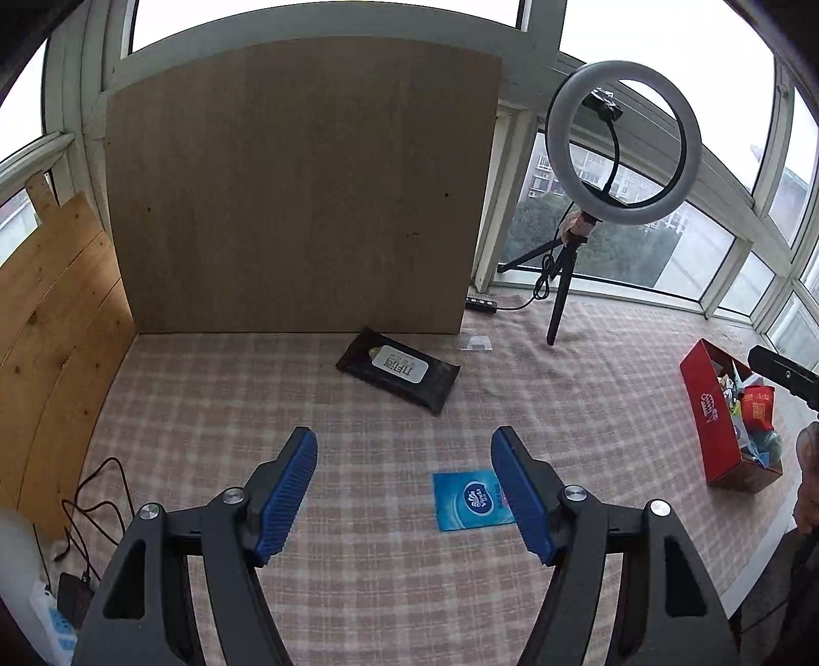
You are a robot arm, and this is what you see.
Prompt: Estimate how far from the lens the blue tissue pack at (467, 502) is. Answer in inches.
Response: Depth: 11.9 in.

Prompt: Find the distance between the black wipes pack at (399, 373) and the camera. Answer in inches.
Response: Depth: 15.8 in.

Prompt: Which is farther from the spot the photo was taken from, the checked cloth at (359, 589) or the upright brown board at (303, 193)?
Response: The more distant is the upright brown board.

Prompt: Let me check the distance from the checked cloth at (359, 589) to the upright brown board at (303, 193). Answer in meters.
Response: They're about 0.433 m apart.

